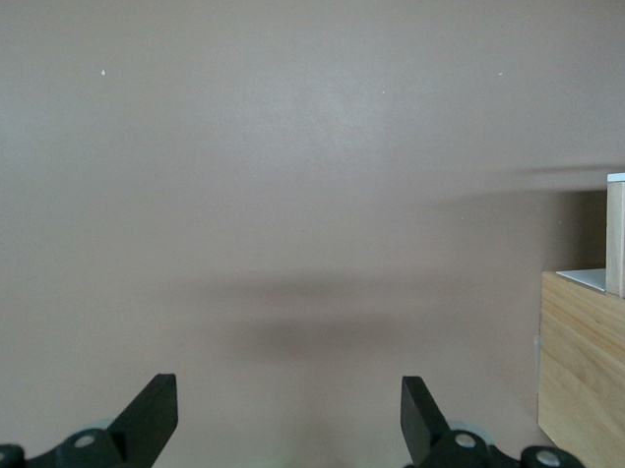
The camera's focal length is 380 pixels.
what's the real distance the casing at [584, 373] to the spot at pixel [330, 136]
[1] 465 mm
[2] 247 mm
[3] 877 mm
Answer:
1
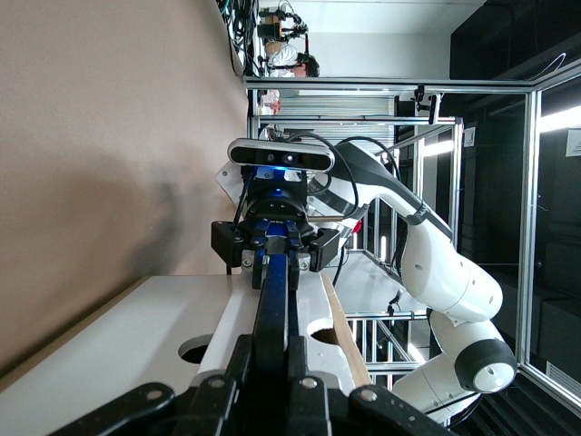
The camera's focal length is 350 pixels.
what's the real distance the spot at pixel [161, 41] to the handle at [272, 300]
[1] 865 mm
[2] 427 mm
Answer:
2
